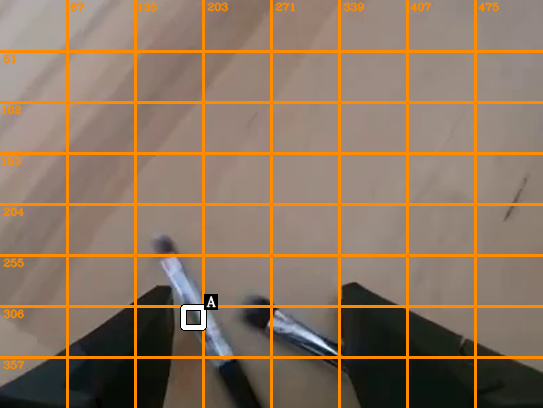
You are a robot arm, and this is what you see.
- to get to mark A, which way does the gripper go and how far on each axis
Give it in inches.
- left 0.6 in; down 0.1 in; forward 0.0 in
